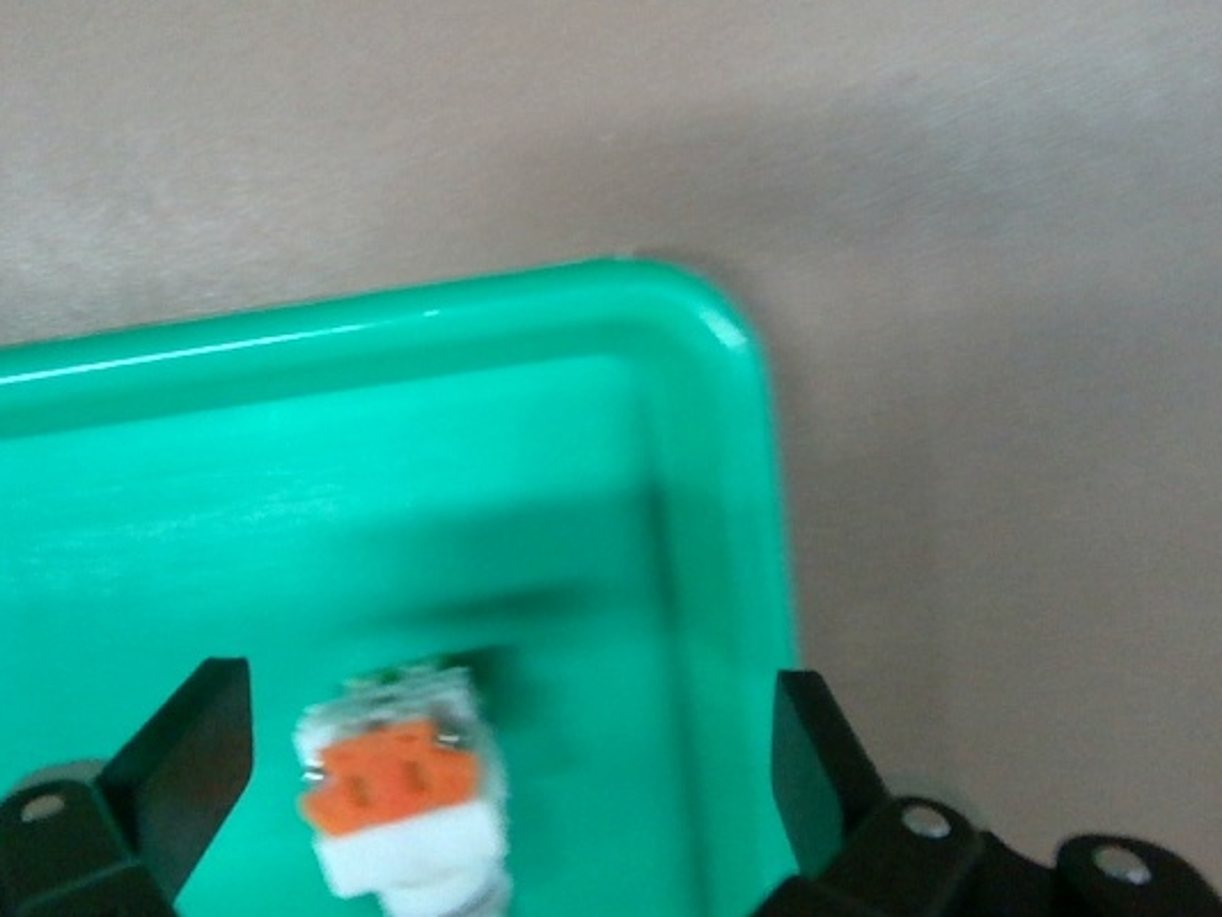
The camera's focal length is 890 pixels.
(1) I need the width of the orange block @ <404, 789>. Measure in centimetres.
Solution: 1.9 centimetres.
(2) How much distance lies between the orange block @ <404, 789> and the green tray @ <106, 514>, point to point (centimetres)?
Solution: 9.0 centimetres.
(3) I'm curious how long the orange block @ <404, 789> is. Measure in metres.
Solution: 0.035 metres.
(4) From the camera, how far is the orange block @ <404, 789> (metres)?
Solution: 0.178 metres.
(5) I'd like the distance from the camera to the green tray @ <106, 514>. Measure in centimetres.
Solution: 19.7 centimetres.
